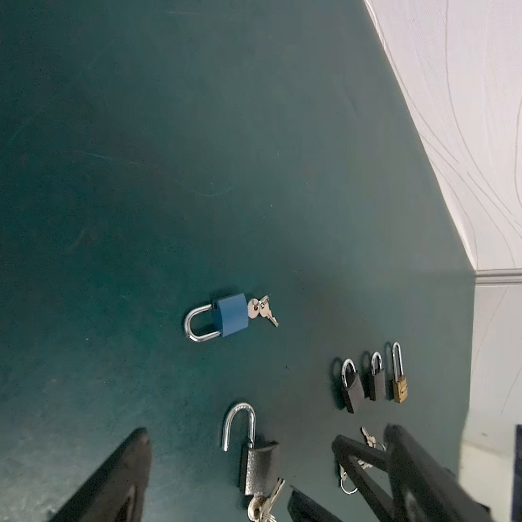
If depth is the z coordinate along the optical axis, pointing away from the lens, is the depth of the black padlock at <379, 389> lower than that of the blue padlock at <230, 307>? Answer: No.
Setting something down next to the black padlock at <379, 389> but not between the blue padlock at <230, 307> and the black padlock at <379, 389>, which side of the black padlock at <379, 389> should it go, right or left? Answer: Right.
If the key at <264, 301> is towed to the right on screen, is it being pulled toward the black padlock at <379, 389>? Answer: Yes.
